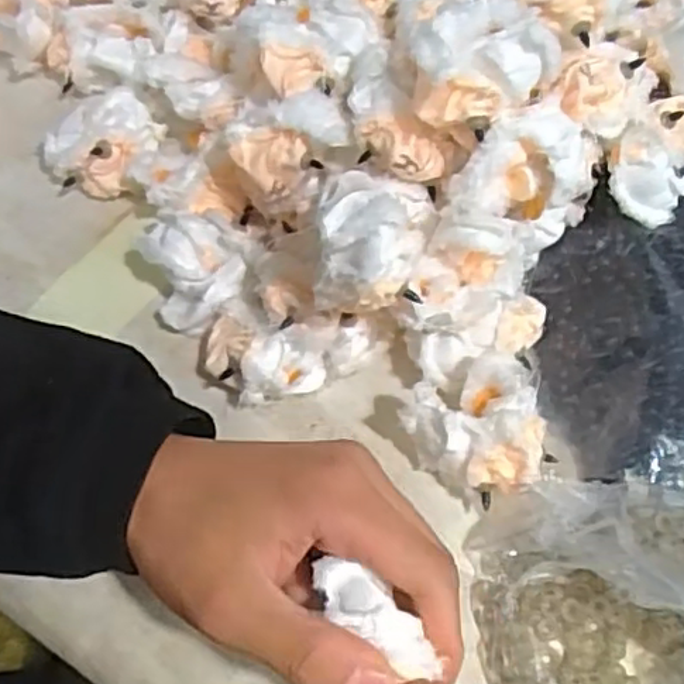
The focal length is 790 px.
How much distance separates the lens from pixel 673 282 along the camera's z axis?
358 millimetres

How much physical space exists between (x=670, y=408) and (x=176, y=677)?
235 millimetres

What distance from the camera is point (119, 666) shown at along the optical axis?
330 millimetres

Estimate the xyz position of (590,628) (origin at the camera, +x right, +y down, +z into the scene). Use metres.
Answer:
(0.104, 0.118, 0.326)

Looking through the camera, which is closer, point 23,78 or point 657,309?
point 657,309

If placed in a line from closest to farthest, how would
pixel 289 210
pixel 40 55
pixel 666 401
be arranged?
pixel 666 401 → pixel 289 210 → pixel 40 55

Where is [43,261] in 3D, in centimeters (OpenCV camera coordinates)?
(-14.5, -4.0, 39.9)

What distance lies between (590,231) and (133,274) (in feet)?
0.75

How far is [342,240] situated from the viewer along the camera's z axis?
297mm

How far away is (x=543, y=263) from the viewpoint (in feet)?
1.27

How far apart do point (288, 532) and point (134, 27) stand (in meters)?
0.30

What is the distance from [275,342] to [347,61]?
135 mm

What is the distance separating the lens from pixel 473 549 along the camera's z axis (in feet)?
1.12

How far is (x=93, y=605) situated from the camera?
0.34 metres

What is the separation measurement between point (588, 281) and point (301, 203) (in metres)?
0.14

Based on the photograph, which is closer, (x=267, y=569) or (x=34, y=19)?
(x=267, y=569)

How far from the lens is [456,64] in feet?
1.02

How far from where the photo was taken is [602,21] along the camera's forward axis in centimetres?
32.9

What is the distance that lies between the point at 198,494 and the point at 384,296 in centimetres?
10.0

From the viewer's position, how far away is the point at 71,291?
1.302ft

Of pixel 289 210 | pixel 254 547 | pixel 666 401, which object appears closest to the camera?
pixel 254 547

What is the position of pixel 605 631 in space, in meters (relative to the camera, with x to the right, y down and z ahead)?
(0.110, 0.119, 0.326)

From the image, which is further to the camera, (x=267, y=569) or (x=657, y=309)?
(x=657, y=309)
